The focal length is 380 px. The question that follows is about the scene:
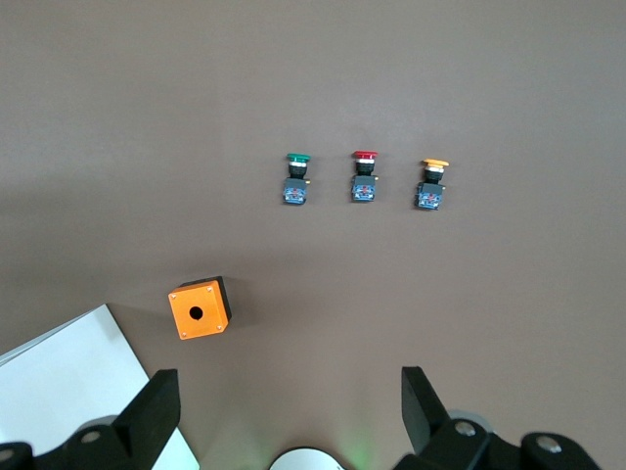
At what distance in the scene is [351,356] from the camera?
0.673 meters

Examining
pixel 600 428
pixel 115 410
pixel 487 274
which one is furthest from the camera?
pixel 600 428

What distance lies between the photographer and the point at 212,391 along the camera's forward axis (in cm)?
68.6

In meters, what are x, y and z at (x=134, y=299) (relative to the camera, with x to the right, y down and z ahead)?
(-0.316, 0.109, 0.659)

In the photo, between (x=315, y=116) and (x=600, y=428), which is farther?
(x=600, y=428)

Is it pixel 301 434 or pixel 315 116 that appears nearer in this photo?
pixel 315 116

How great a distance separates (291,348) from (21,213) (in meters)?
0.518

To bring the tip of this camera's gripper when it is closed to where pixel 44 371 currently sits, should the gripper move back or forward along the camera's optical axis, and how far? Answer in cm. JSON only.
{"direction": "forward", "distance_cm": 31.1}

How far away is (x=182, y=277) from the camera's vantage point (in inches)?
25.71

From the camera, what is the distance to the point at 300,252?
644mm

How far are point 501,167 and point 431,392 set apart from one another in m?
0.583

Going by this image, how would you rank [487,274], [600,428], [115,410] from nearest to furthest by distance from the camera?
[115,410]
[487,274]
[600,428]

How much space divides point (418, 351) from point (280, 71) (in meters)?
0.526

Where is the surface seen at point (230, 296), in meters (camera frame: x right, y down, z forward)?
(-0.147, 0.103, 0.658)

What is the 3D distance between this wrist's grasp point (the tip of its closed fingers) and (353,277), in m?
0.493

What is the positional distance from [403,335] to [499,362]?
7.14 inches

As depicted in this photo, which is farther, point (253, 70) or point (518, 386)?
point (518, 386)

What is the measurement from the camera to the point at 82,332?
570mm

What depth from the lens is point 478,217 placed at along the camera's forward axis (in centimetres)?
63.1

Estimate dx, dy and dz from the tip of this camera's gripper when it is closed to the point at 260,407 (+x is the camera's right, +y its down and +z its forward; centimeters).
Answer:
(-8.9, 25.4, 52.7)

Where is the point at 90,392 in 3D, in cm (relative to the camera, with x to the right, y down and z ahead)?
(-31.9, 22.1, 53.2)

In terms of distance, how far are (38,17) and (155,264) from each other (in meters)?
0.427

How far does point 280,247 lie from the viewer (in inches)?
25.33

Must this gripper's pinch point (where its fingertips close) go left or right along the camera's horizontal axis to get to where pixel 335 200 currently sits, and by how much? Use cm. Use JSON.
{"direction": "right", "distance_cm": 4.4}

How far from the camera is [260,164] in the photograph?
0.622 metres

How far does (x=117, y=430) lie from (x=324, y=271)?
0.541 meters

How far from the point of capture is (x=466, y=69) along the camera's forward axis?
59.4cm
